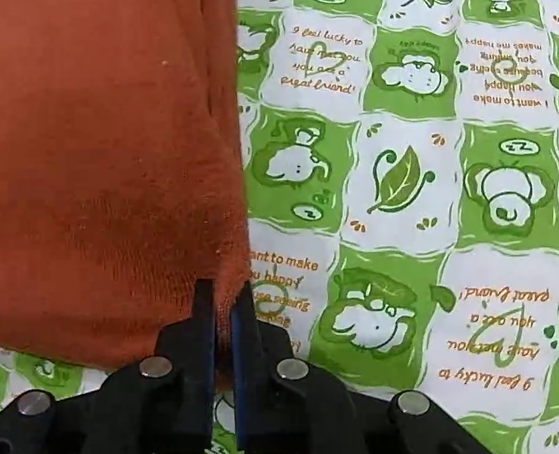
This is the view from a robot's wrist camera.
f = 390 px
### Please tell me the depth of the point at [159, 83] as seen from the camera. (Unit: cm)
approximately 11.2 cm

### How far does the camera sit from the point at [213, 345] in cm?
approximately 9.6 cm

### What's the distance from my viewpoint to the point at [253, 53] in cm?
approximately 15.4 cm

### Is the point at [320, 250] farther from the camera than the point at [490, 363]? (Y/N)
Y

